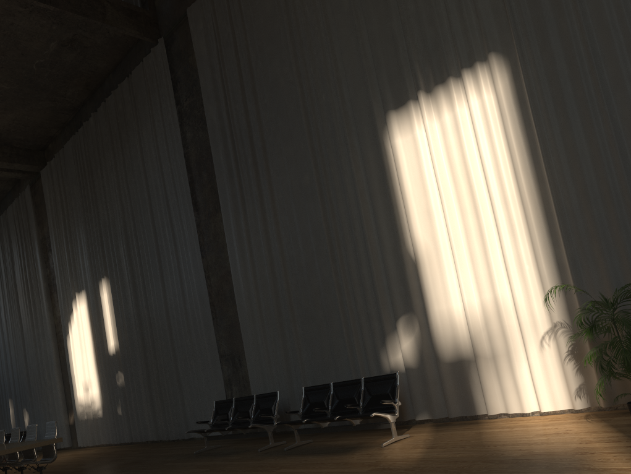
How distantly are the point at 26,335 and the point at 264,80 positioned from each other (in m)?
13.9

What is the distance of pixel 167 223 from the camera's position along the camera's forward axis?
1218cm

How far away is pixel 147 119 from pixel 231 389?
21.3ft

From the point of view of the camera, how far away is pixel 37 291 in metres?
17.7

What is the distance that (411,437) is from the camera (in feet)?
21.6

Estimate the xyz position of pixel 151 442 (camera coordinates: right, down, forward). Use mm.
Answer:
(-4072, 5054, 12888)

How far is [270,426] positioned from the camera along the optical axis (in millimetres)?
8081

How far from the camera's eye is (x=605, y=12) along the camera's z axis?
241 inches

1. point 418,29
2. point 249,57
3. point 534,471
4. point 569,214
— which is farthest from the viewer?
point 249,57

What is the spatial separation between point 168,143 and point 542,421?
948 cm

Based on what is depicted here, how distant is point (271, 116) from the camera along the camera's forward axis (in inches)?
387

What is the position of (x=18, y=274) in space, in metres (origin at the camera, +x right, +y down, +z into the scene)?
(-10.42, 1.31, 19.03)

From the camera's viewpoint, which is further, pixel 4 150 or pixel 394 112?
pixel 4 150

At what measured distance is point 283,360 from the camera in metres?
9.33

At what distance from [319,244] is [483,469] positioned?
511 centimetres

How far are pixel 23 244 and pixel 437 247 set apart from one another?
1604 cm

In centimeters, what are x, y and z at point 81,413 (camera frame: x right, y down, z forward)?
(-682, 510, 1525)

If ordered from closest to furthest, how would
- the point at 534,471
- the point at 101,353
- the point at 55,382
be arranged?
the point at 534,471, the point at 101,353, the point at 55,382

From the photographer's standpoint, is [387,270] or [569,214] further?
[387,270]

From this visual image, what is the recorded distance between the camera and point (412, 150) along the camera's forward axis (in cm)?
777

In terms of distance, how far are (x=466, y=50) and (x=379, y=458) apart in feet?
16.9

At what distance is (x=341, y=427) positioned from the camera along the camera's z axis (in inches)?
278

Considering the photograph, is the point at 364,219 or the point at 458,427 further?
the point at 364,219
